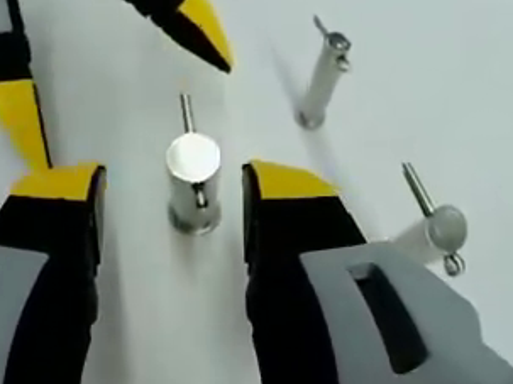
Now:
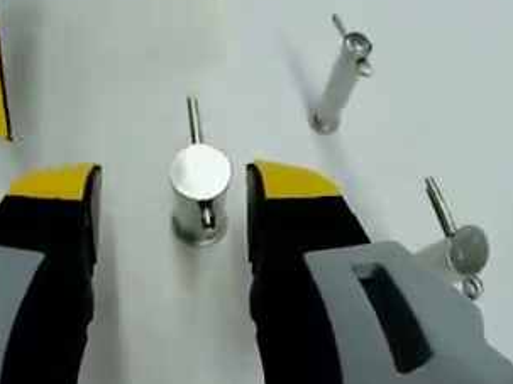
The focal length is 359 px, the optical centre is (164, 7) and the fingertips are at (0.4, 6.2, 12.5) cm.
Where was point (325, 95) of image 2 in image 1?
[310, 92]
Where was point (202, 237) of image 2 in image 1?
[197, 226]
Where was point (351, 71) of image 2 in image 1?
[332, 69]
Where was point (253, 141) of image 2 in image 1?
[243, 136]
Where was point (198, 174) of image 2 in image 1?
[191, 160]
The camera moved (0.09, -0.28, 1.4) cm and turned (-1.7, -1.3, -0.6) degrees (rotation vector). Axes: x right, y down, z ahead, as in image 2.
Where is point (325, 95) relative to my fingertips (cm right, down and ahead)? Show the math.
Match in image 1: (310, 92)
Lens distortion: large, but it mostly cancels out here
With the camera's turn undone = (310, 92) rotated by (1.7, 1.3, 0.6) degrees = (318, 83)
Disparity in y = 83 − 95 = -12 px
Pixels from centre = 83 − 7 = 76 px
Depth = (focal length × move down − pixels from centre × move ahead) ÷ disparity = (359 × (-0.28) − 76 × 1.4) ÷ (-12) = (-100.52 − 106.4) ÷ (-12) = -206.92 ÷ (-12) = 17.2 cm
Right of the camera ≈ 8.5 cm
Down from the camera ≈ 4.7 cm
From the fingertips = (right, down, depth) − fingertips = (8.5, 4.7, 17.2) − (0.4, 6.2, 12.5) = (8.1, -1.5, 4.7) cm
Between the fingers? no
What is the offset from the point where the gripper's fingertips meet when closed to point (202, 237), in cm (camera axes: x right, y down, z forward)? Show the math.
Match in image 1: (197, 226)
Lens distortion: too large to triangulate
Depth by eye ≈ 13.4 cm
Right of the camera ≈ 1.7 cm
Down from the camera ≈ 10.1 cm
From the fingertips = (right, down, depth) − fingertips = (1.7, 10.1, 13.4) − (0.4, 6.2, 12.5) = (1.3, 3.9, 0.9) cm
Between the fingers? no
